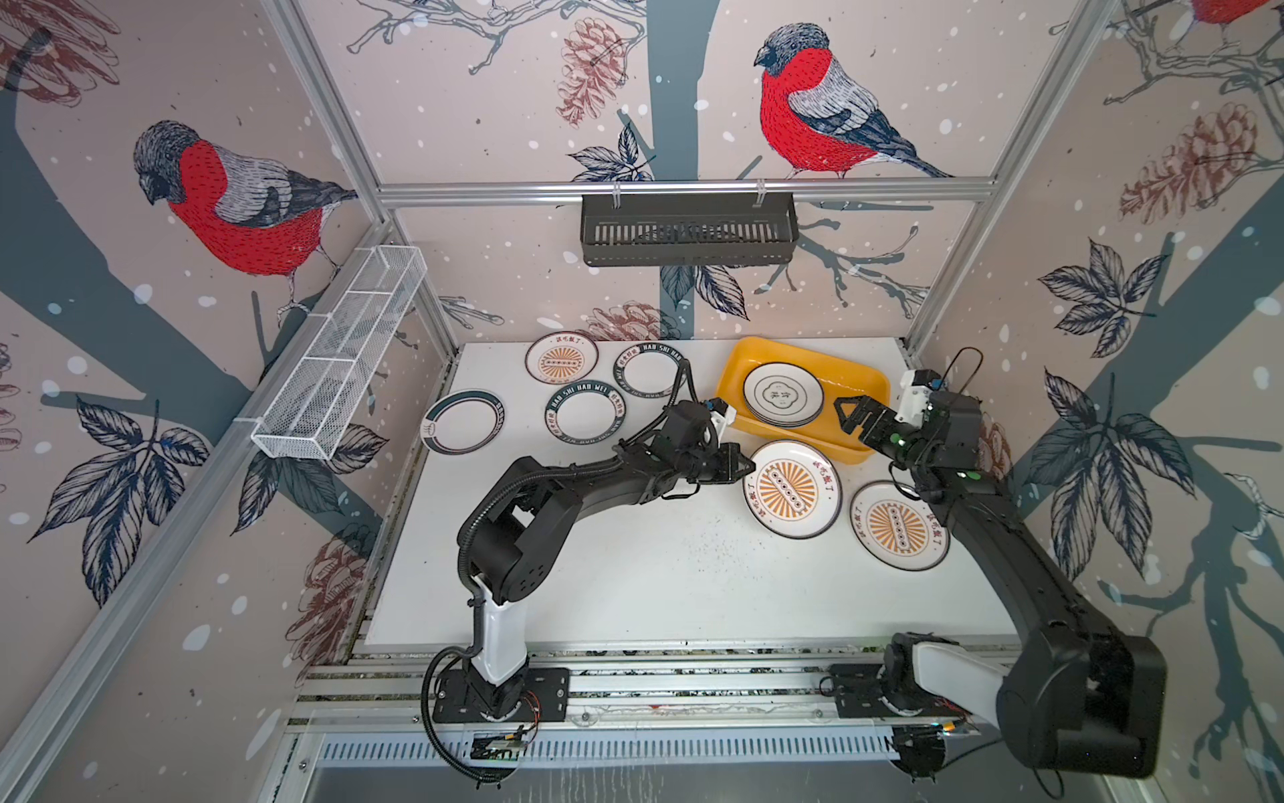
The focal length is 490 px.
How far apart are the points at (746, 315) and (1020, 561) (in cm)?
82.3
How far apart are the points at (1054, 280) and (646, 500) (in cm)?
76.3
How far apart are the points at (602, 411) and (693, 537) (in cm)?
34.7
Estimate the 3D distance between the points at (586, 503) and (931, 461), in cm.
45.0
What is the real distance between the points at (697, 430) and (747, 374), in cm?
42.2
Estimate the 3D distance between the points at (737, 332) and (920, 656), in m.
0.799
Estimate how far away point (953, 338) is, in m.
1.154
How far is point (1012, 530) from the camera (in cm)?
52.0
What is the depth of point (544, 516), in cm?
50.3
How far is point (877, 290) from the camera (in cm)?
115.6
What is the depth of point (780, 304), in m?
1.192
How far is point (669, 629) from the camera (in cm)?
80.7
